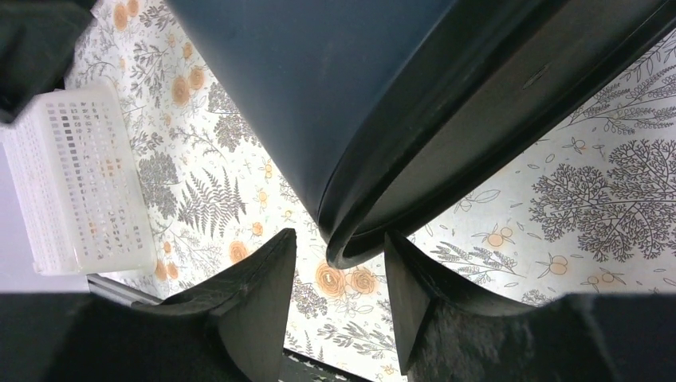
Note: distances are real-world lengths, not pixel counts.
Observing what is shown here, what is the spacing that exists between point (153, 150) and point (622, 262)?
579 mm

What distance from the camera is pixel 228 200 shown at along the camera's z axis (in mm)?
452

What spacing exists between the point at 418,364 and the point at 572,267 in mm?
226

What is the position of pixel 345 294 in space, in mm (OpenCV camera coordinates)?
(5, 107, 372)

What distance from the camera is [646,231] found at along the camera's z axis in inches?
8.92

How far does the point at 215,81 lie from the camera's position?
42.8 centimetres

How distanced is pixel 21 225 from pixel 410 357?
845 millimetres

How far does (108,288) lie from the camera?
0.71 meters

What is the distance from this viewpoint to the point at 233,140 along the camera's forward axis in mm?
429

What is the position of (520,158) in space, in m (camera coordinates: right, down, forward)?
(0.136, -0.027, 0.259)

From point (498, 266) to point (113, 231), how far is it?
556 millimetres

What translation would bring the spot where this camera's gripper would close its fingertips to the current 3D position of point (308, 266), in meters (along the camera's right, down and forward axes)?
(-0.036, 0.063, 0.245)

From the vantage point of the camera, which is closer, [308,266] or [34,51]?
[34,51]

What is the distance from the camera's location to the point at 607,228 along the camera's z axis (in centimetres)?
23.8

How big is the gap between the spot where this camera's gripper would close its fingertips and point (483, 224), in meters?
0.18

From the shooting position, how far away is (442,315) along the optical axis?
6.6cm

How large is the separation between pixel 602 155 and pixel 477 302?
0.23 m

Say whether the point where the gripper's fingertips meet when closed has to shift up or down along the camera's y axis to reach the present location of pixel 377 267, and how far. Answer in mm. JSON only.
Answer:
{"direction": "down", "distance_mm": 54}

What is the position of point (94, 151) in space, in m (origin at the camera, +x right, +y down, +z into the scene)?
(-0.386, -0.068, 0.533)

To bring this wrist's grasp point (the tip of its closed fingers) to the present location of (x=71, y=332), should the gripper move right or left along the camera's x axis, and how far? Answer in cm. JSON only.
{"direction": "left", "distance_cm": 2.5}

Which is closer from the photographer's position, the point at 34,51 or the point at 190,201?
the point at 34,51

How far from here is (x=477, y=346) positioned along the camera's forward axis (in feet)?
0.17

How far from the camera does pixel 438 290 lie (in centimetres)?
8.2

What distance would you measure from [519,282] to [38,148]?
65.1 centimetres

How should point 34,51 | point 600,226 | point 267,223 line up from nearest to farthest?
point 34,51, point 600,226, point 267,223

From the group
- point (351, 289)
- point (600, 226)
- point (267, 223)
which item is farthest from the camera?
point (267, 223)

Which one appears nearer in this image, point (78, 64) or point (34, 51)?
point (34, 51)
